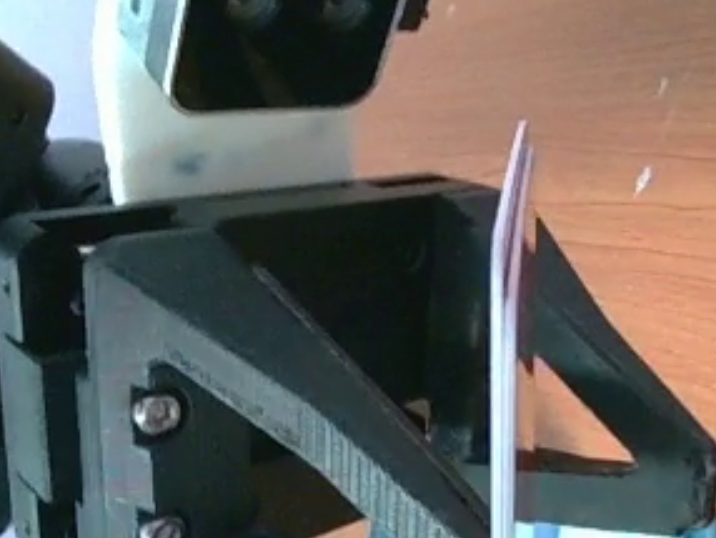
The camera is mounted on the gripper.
Let me know the depth of the spot at pixel (53, 233). Measure in inches. Tell me briefly.
Close to 6.7 inches.
I'd like the distance from the camera to the spot at pixel (481, 291). Measure in inches. Tell me briefly.
Roughly 7.3 inches.
Identify the one closer to the camera: the spot at pixel (461, 361) or the spot at pixel (239, 504). Tell me briefly.
The spot at pixel (239, 504) is closest.
Looking at this photo, what's the depth of the spot at pixel (529, 496)? Measure in inches. Tell me briefly.
About 7.0 inches from the camera.
How far is the spot at pixel (128, 306) from where the picture was taken? Measure in inches. Tell me briefly.
It's roughly 5.9 inches from the lens.
Give the depth of the spot at pixel (113, 43) relative to the camera. Measure in inches. Tell me briefly.
I'd estimate 6.6 inches.
